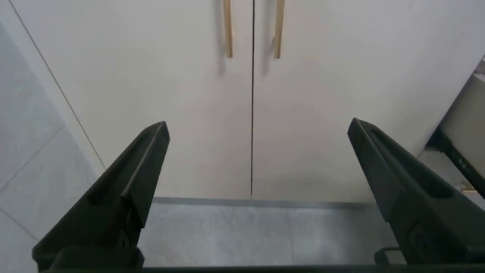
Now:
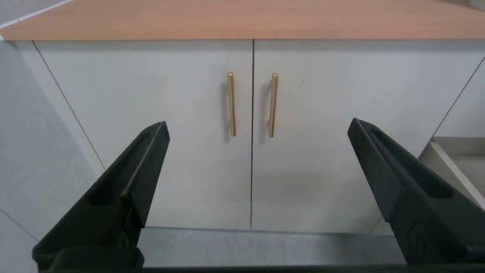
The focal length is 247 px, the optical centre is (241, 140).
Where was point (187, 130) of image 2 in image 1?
[173, 57]
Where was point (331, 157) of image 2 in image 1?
[349, 96]
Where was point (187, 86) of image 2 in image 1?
out of view
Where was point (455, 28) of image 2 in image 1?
out of view
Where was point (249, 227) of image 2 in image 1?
[250, 197]
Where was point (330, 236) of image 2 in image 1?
[340, 210]
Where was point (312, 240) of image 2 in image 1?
[321, 214]
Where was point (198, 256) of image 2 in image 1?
[190, 232]
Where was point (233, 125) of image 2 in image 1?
[228, 44]
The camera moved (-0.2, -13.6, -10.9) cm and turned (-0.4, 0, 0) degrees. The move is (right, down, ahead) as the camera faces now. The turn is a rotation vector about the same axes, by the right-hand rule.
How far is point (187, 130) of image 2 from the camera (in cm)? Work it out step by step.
In image 1: (173, 57)
Lens distortion: small
With the camera's turn undone = (173, 57) rotated by (0.4, 0, 0) degrees = (173, 55)
Shift in y = 55 - 130 = -75 px
Pixels from centre = 55 - 140 = -85 px
Depth = (focal length * move down - pixels from centre * move ahead) / shift = (247 * (-13.6) - (-85) * (-10.9)) / (-75) = (-3359.2 - 926.5) / (-75) = -4285.7 / (-75) = 57.1 cm
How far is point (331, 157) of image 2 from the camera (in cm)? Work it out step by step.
In image 1: (349, 96)
Lens distortion: small
With the camera's turn undone = (349, 96) rotated by (0.4, 0, 0) degrees = (349, 94)
Shift in y = 94 - 157 = -63 px
Pixels from centre = 94 - 140 = -46 px
Depth = (focal length * move down - pixels from centre * move ahead) / shift = (247 * (-13.6) - (-46) * (-10.9)) / (-63) = (-3359.2 - 501.4) / (-63) = -3860.6 / (-63) = 61.3 cm
